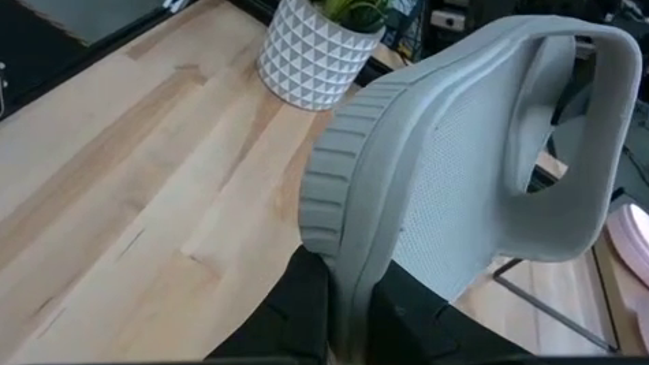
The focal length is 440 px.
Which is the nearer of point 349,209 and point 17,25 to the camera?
point 349,209

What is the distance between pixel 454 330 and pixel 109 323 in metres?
0.309

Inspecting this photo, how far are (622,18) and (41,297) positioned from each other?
1.353 feet

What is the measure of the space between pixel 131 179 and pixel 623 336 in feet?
1.417

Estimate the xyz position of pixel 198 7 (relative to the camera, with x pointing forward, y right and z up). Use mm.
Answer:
(634, -180, 250)

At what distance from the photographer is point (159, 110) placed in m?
0.469

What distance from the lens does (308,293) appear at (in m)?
0.079

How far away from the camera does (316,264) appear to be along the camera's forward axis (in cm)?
9.2

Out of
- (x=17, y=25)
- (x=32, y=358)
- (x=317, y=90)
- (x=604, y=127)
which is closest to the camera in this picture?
(x=604, y=127)

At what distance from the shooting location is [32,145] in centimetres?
36.9

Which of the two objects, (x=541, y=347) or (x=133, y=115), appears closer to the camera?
(x=133, y=115)

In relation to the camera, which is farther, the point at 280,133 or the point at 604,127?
the point at 280,133

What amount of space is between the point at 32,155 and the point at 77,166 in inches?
1.38

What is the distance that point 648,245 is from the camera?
0.398 metres

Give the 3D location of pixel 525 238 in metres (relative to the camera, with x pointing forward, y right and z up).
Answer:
(0.181, 0.081, -0.022)

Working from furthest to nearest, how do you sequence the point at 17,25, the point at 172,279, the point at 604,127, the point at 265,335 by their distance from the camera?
1. the point at 17,25
2. the point at 172,279
3. the point at 604,127
4. the point at 265,335

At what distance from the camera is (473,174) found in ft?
0.532

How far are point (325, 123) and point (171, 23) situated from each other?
241 mm

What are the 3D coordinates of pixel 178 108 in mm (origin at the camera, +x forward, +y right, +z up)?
(484, -160, 81)

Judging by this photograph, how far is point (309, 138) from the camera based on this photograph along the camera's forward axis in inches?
22.12

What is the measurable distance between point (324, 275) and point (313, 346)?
2.7cm

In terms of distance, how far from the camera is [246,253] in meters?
0.407

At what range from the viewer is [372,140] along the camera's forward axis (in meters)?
0.093
